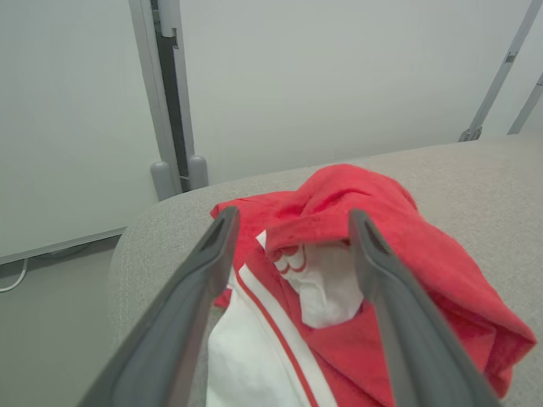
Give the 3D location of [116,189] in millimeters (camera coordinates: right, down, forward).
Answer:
(-337, -30, 626)

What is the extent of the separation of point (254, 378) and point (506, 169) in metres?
0.52

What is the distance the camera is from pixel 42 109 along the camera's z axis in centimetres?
48.1

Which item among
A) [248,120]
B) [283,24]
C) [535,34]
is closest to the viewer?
[283,24]

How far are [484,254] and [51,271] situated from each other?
0.86 metres

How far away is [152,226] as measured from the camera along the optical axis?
13.23 inches

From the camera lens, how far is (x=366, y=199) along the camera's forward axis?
130 mm

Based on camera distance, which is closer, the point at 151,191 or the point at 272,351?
the point at 272,351

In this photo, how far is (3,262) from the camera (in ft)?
2.02

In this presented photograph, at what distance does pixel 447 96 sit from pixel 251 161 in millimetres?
686

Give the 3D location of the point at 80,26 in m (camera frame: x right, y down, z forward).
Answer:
(-0.296, -0.275, 0.435)

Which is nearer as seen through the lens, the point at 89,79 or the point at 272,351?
the point at 272,351

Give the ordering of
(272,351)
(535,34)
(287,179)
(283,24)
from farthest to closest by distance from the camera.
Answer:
(535,34), (283,24), (287,179), (272,351)

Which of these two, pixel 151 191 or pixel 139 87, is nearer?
pixel 139 87

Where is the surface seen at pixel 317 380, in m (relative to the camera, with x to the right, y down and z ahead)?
(0.025, 0.098, 0.149)

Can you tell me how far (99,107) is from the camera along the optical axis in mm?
515

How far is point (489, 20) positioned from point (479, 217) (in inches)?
30.01

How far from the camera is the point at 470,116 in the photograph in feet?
3.17

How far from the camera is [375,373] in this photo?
0.14m

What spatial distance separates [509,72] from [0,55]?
4.383ft

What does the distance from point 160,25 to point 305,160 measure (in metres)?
0.46

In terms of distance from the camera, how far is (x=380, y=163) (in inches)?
17.82

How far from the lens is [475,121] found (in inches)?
39.35
